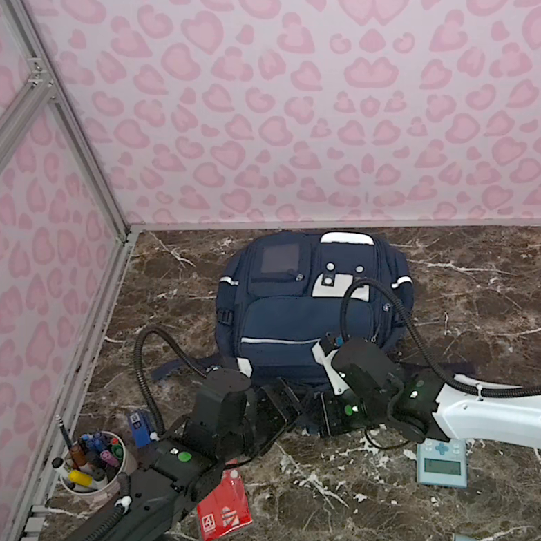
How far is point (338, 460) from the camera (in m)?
0.880
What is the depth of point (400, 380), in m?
0.679
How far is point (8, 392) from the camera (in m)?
0.882
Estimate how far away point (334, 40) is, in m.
0.941
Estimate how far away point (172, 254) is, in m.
1.181
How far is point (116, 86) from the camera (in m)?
0.995
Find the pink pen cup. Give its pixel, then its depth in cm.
(87, 457), 74.4 cm
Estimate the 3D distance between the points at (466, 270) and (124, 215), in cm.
81.8
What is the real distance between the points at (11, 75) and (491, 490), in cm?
106.8
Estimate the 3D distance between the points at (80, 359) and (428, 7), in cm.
95.2
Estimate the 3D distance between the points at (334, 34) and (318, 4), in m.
0.056
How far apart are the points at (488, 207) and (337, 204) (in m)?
0.366
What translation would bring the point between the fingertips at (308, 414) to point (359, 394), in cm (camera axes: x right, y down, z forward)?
7.8, -7.0, -15.2
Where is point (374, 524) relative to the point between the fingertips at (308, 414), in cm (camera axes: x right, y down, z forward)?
10.6, 16.4, -2.7
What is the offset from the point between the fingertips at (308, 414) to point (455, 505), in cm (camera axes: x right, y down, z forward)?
23.7, 14.4, -0.7
